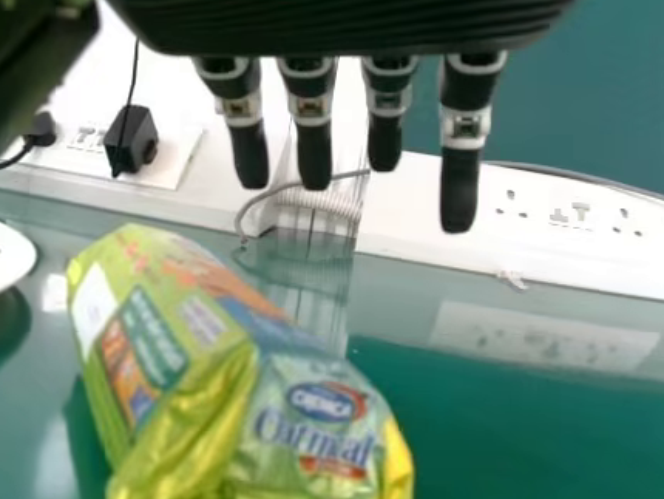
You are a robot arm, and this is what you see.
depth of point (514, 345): 12.4 in.
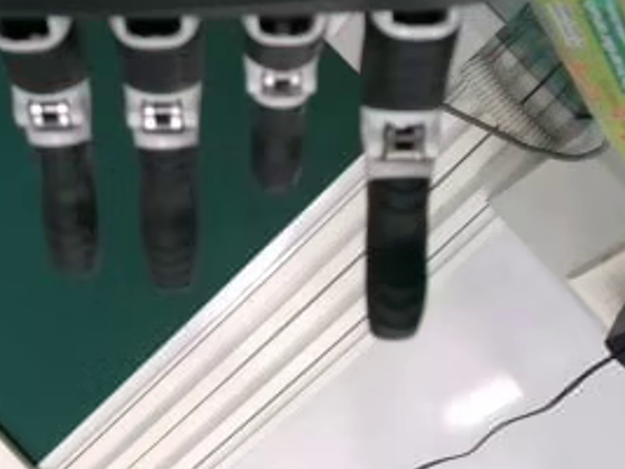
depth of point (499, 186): 27.0 in.
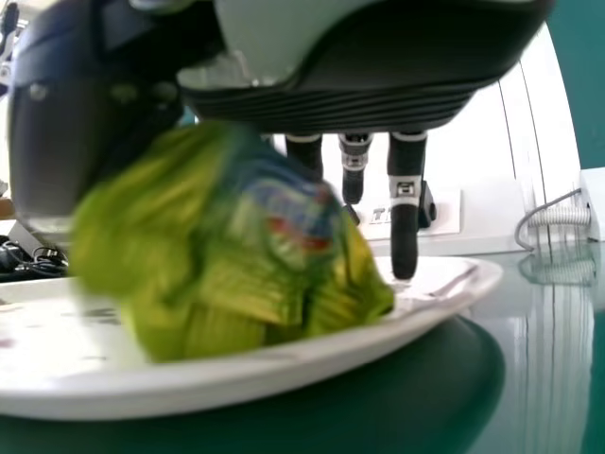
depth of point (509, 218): 16.5 in.
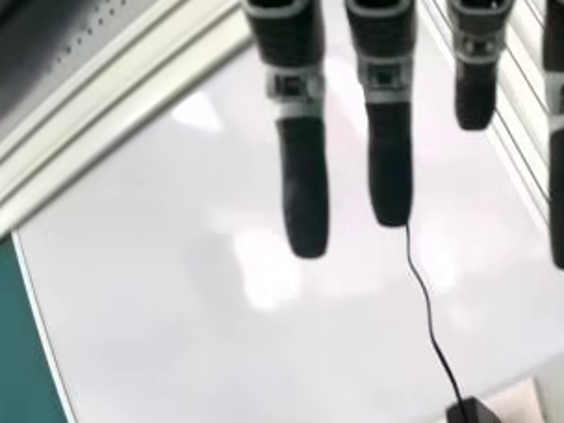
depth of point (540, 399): 21.4 in.
